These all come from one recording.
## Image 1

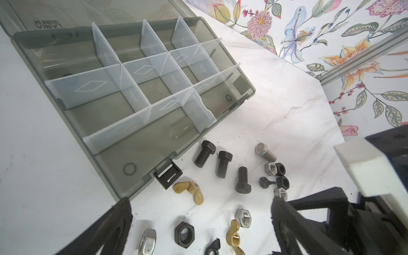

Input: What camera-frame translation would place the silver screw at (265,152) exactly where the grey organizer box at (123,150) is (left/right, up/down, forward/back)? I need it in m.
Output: 0.238 to the left, 0.022 up, 0.104 back
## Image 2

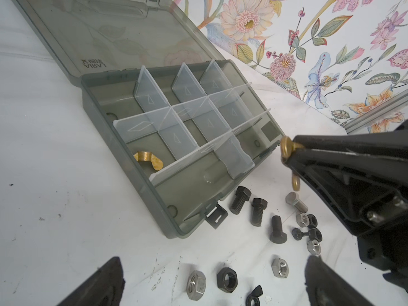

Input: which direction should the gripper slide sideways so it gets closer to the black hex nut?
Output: right
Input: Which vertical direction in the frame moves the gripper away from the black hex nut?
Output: up
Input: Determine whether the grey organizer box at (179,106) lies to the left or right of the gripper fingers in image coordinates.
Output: left
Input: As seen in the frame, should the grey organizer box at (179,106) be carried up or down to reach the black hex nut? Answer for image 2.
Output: down
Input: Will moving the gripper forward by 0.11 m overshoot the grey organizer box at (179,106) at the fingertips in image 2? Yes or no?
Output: No.
